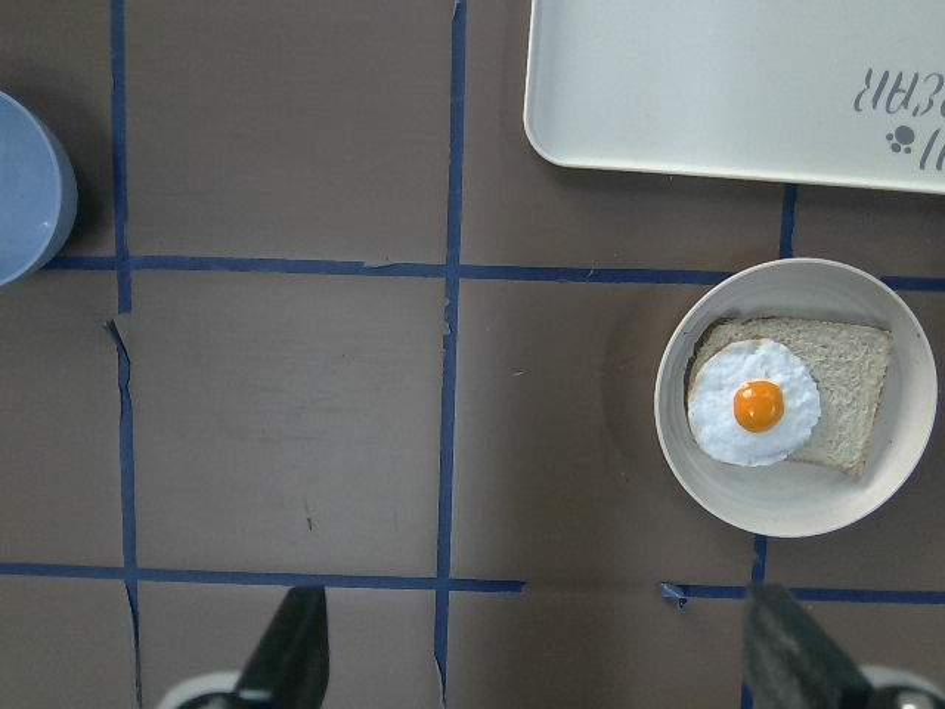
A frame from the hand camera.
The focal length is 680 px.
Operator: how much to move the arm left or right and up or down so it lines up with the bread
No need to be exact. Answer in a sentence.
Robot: The end effector points straight at the bread after shifting 0.25 m right and 0.02 m up.
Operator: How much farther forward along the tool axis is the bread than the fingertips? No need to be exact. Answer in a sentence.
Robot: In the pointing direction, the distance still to close between the jaws and the bread is 0.33 m.
